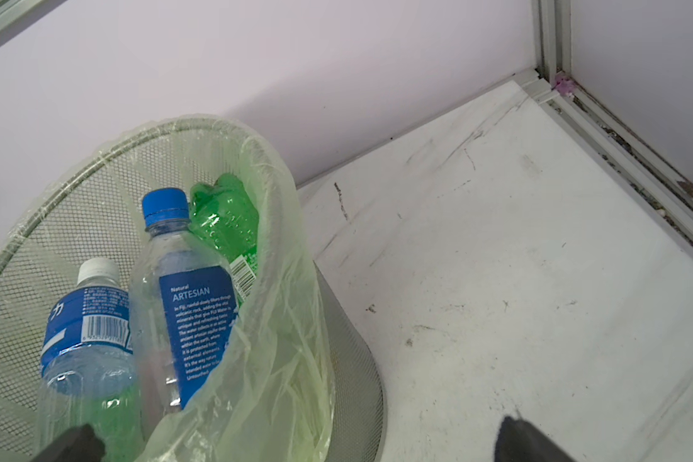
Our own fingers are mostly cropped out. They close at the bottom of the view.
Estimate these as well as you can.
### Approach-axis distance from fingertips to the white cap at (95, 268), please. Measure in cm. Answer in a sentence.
The remaining forward travel before the fingers are even with the white cap at (95, 268) is 21.8 centimetres.

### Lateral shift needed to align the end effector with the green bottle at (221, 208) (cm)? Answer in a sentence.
To line the gripper up with the green bottle at (221, 208), it needs to move 5.6 centimetres to the left.

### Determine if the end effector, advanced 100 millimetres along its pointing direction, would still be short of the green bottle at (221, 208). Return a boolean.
true

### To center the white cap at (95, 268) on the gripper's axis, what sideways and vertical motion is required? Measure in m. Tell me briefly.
Shift 0.159 metres to the left and 0.105 metres down.

